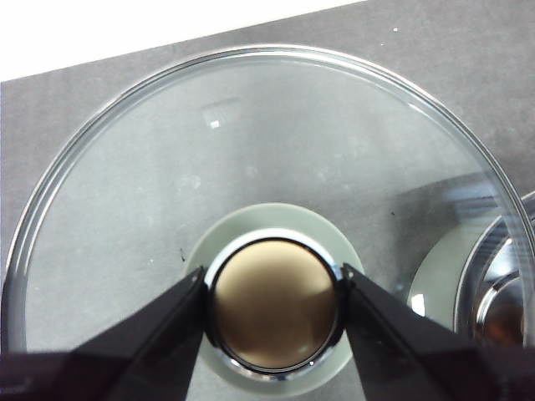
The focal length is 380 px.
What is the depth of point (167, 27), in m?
0.479
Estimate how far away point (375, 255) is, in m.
0.418
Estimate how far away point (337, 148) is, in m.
0.454
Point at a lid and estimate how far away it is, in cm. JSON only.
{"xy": [318, 129], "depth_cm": 46.0}
